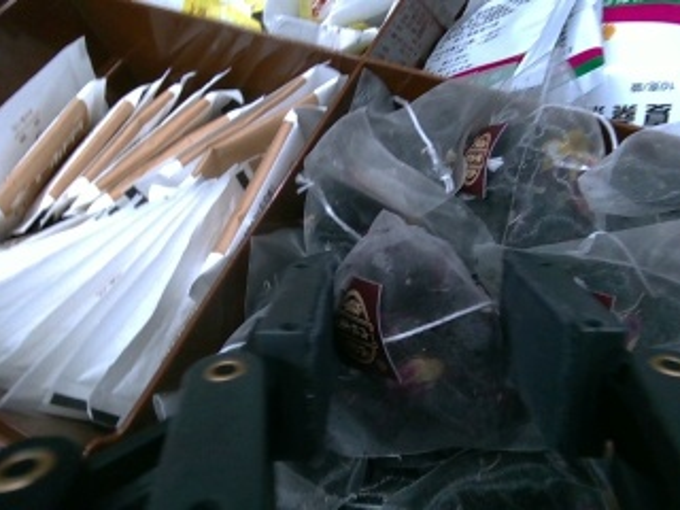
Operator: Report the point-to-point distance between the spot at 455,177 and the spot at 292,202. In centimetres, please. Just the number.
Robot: 4.4
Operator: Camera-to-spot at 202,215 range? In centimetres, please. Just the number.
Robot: 12.1
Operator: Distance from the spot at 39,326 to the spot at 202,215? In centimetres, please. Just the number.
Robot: 4.6
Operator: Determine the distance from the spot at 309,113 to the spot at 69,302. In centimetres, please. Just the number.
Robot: 7.8
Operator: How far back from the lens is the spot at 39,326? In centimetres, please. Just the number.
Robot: 11.6
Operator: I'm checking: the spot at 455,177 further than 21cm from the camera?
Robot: no
